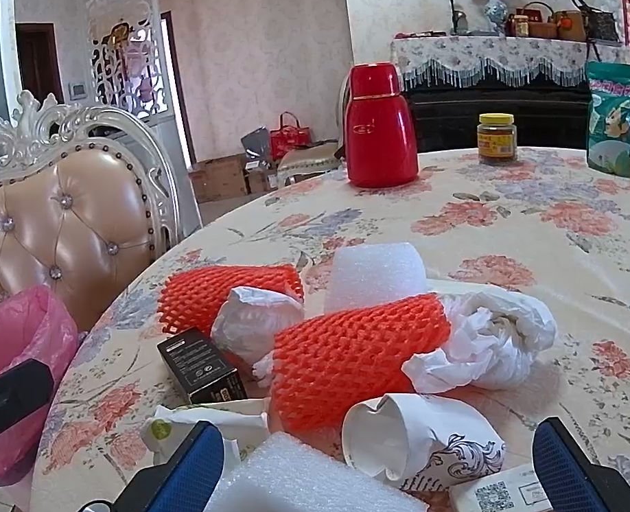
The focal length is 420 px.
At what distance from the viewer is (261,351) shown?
30.1 centimetres

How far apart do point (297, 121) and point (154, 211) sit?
3571 millimetres

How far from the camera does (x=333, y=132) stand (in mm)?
4074

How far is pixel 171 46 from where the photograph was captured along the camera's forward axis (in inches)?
151.78

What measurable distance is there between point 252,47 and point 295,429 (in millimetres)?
4295

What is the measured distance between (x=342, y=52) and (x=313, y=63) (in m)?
0.290

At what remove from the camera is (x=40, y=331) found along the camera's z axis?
378mm

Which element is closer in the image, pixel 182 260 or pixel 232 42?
pixel 182 260

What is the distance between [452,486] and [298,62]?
422.5 cm

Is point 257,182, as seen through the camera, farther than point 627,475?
Yes

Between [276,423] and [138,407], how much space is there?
0.461 feet

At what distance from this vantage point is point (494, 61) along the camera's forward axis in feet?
7.259

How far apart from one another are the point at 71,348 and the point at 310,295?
28.2 cm

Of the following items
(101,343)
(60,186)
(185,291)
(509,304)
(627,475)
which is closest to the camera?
(627,475)

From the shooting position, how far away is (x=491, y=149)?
2.740 feet

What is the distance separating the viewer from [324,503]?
0.505 ft

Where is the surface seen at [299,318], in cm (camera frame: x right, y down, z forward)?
(-1.2, 4.7, 31.5)

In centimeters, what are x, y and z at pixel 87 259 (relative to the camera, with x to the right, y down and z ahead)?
(-41.7, -0.7, 69.5)

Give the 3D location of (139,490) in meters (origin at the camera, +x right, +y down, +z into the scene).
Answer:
(-0.044, 0.052, 0.082)

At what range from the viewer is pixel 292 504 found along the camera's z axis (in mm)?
158

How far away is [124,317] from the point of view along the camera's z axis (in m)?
0.477

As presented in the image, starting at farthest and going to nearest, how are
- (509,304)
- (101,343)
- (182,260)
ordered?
(182,260) → (101,343) → (509,304)
